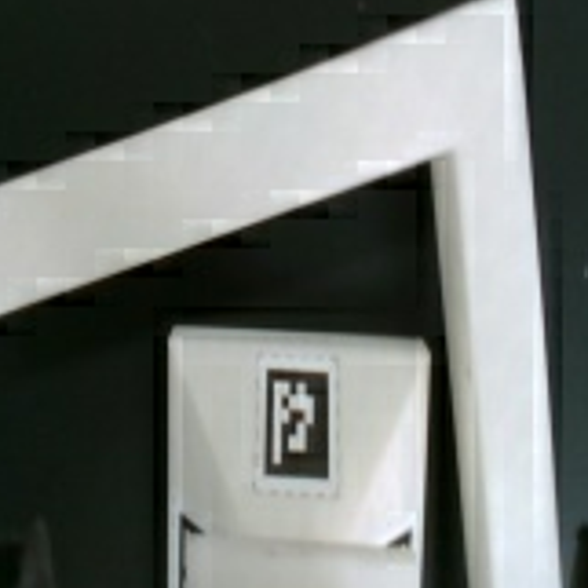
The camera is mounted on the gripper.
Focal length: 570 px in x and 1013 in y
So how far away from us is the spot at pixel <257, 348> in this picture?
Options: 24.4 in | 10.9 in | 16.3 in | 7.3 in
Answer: 7.3 in
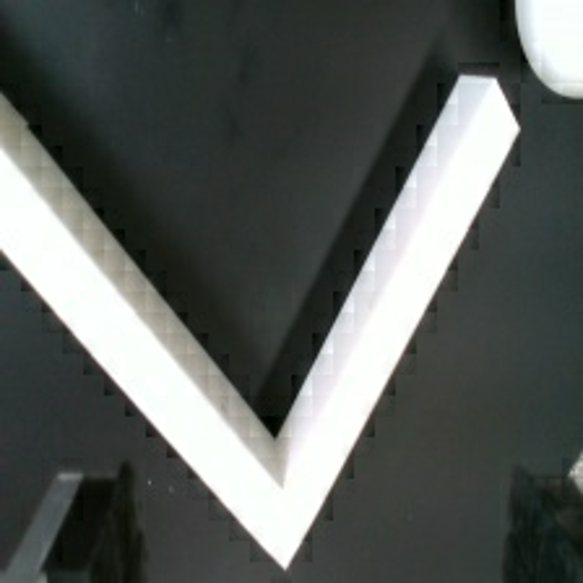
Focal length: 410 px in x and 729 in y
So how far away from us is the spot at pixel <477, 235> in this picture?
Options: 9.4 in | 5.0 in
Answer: 9.4 in
